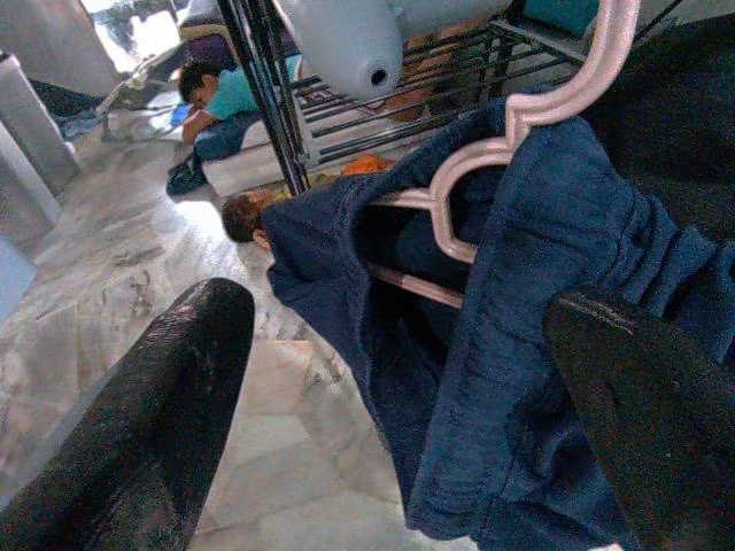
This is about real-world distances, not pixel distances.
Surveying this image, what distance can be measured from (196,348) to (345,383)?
0.959m

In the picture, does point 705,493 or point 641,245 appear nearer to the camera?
point 705,493

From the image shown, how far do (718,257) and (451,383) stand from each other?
0.094m

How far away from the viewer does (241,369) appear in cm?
9.6

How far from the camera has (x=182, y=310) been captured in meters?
0.080

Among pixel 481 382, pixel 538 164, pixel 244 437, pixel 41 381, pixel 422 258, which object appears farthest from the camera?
pixel 41 381

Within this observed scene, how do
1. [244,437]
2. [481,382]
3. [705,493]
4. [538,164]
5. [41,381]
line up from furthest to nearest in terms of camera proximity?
1. [41,381]
2. [244,437]
3. [481,382]
4. [538,164]
5. [705,493]

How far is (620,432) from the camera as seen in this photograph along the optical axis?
75 mm

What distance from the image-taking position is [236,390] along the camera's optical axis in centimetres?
9.3

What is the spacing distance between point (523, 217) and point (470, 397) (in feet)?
0.232

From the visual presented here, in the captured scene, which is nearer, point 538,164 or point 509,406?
point 538,164

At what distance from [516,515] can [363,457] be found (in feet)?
2.445

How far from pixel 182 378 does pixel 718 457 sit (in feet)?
0.238

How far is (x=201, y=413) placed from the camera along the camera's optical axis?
7.1 cm

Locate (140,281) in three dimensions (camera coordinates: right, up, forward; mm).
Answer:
(-678, -22, 1372)

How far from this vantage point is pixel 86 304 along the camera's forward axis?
1340 millimetres

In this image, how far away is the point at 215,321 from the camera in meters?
0.080

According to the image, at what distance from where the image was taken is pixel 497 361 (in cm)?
15.4

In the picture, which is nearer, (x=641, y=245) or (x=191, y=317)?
(x=191, y=317)

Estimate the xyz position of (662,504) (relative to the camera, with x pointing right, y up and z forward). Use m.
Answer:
(0.041, -0.033, 0.066)

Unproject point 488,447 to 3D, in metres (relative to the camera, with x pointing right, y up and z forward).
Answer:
(0.045, -0.067, 0.181)

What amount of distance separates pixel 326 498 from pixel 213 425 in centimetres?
86.9

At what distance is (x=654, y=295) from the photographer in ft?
0.442
